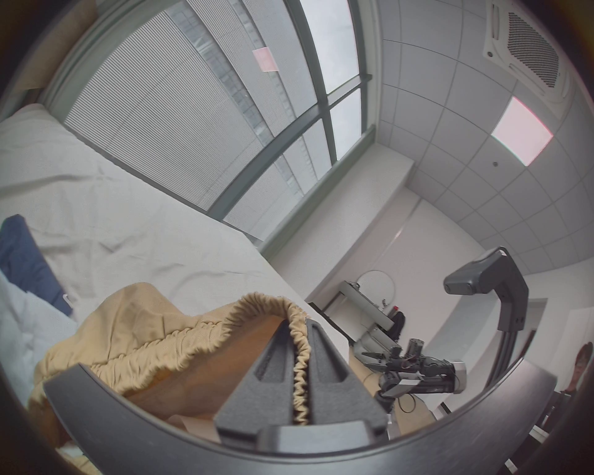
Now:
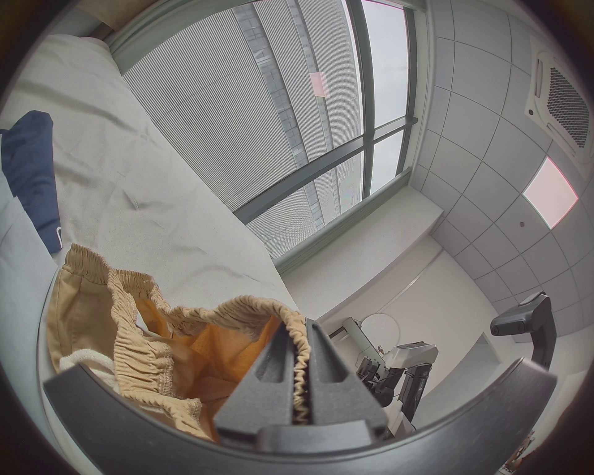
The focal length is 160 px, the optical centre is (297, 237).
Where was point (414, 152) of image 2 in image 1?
[375, 108]
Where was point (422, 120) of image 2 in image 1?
[377, 76]
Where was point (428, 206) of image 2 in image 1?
[399, 159]
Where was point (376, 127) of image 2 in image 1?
[328, 93]
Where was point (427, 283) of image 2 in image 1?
[412, 233]
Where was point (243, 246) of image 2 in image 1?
[221, 244]
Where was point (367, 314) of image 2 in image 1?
[360, 274]
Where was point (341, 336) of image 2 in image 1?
[340, 300]
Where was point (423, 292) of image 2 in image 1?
[410, 243]
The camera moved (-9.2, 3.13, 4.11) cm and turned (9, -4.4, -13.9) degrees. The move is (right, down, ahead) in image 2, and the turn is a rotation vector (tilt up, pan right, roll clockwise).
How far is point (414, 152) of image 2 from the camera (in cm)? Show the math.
Same point in image 1: (375, 108)
Lens distortion: too large to triangulate
Depth ≈ 191.7 cm
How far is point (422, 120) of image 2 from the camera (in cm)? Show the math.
Same point in image 1: (377, 76)
Lens distortion: too large to triangulate
Depth ≈ 144.0 cm
